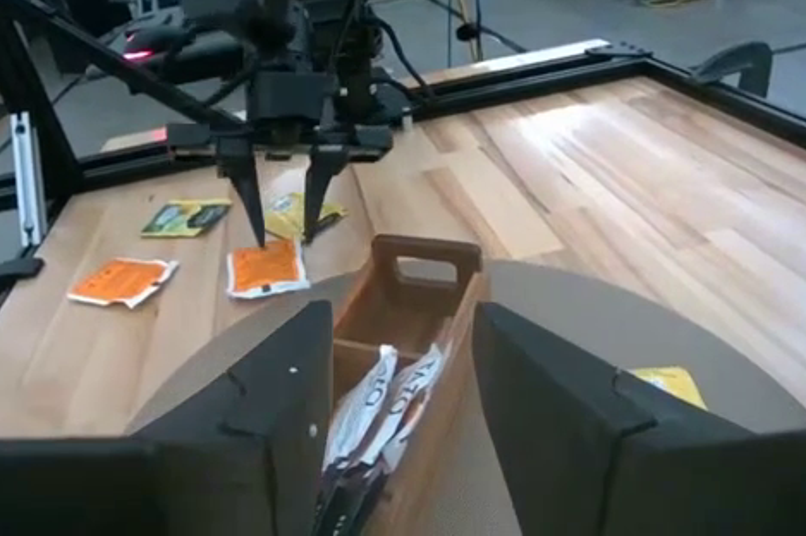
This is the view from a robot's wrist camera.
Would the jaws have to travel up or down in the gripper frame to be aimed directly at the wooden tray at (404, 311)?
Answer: down
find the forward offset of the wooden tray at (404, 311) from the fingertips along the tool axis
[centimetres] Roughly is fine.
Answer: roughly 23 centimetres
